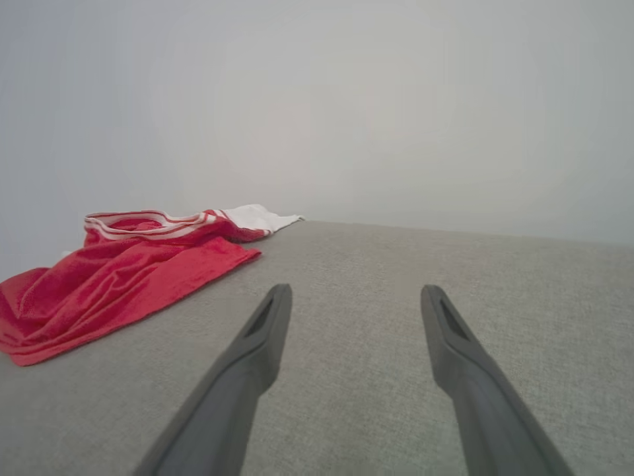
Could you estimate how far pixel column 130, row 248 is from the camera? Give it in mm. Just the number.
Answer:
371
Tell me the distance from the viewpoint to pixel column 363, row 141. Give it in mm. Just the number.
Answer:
532
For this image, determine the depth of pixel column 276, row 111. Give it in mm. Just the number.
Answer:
597
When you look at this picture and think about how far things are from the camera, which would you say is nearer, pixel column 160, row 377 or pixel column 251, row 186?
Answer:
pixel column 160, row 377
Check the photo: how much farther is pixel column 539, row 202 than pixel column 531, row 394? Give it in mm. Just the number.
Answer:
272
